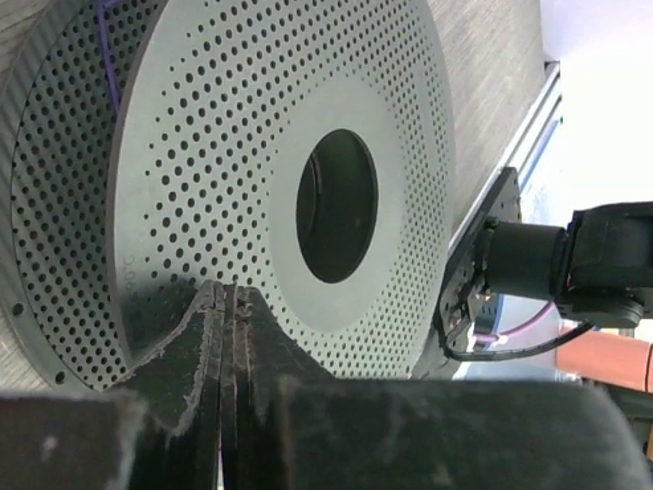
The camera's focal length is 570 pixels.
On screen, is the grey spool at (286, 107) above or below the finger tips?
above
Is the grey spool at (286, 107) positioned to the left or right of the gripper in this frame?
right
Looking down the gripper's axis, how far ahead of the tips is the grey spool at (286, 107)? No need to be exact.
about 5 centimetres
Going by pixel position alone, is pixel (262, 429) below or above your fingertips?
below
